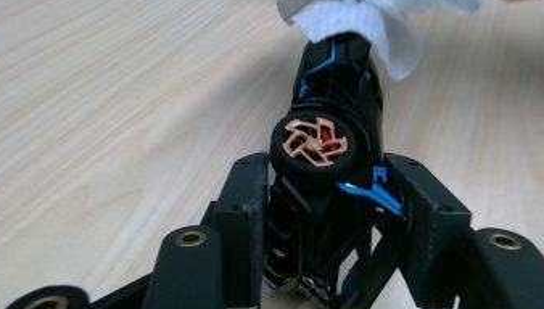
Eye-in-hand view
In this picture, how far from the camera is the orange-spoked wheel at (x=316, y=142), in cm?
8 centimeters
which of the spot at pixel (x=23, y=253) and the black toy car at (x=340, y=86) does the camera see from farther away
The spot at pixel (x=23, y=253)
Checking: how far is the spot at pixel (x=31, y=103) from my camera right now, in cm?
19 centimeters
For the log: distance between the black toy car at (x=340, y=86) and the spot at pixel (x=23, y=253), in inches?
5 inches
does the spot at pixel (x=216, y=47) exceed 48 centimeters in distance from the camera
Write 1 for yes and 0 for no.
0
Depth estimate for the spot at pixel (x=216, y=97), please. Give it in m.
0.20 meters
